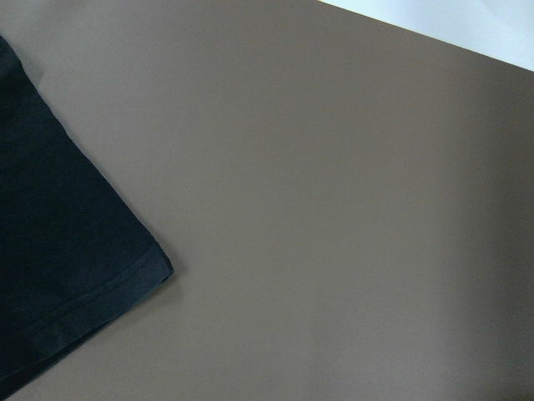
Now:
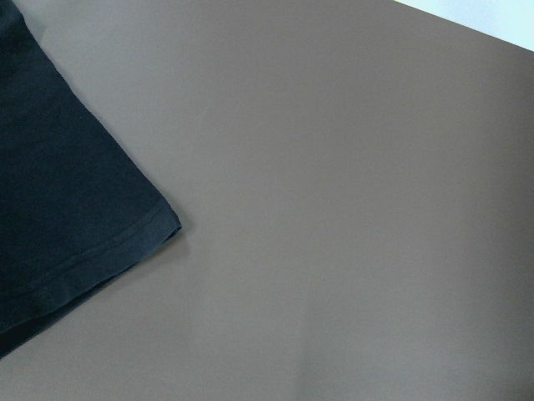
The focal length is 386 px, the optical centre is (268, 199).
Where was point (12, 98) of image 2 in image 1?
[9, 144]
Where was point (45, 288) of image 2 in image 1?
[38, 336]
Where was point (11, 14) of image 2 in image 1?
[9, 60]
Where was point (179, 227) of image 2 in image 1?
[171, 272]
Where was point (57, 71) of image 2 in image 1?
[53, 116]
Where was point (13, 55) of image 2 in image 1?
[10, 102]
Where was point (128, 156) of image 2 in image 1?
[121, 200]
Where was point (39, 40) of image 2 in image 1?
[37, 85]
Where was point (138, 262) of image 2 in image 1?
[130, 307]
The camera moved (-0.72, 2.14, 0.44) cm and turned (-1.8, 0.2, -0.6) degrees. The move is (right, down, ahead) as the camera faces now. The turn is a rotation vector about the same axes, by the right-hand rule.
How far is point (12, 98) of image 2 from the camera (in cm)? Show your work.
In image 1: (9, 144)
Lens distortion: small
With the camera's turn undone = (9, 144) rotated by (1.8, -0.2, 0.6) degrees = (6, 129)
Disparity in y = 129 - 98 = 31 px
Pixels from centre = 129 - 199 = -70 px
Depth = (focal length * move down - pixels from centre * move ahead) / disparity = (386 * 2.14 - (-70) * 0.44) / 31 = (826.04 - (-30.8)) / 31 = 856.84 / 31 = 27.6 cm
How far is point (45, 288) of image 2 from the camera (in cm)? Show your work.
In image 1: (38, 336)
Lens distortion: small
With the camera's turn undone = (38, 336) rotated by (1.8, -0.2, 0.6) degrees = (37, 320)
Disparity in y = 320 - 288 = 32 px
Pixels from centre = 320 - 199 = 121 px
Depth = (focal length * move down - pixels from centre * move ahead) / disparity = (386 * 2.14 - 121 * 0.44) / 32 = (826.04 - 53.24) / 32 = 772.8 / 32 = 24.1 cm
